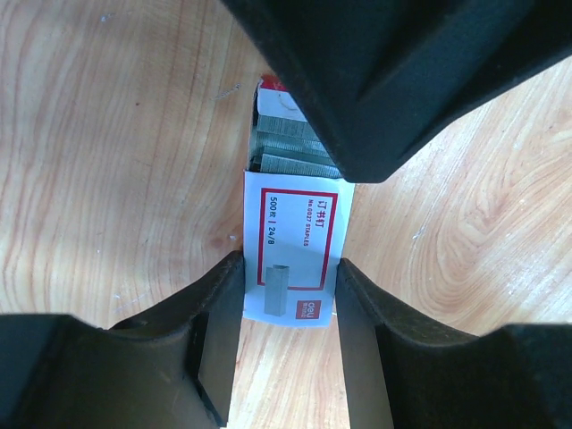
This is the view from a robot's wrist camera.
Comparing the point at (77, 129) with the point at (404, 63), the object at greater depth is the point at (77, 129).
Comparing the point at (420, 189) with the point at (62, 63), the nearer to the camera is the point at (62, 63).
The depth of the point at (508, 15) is 2 inches.
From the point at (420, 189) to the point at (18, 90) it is 6 inches.
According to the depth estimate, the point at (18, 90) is 4 inches from the camera.
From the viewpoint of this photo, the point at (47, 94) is 4 inches away.
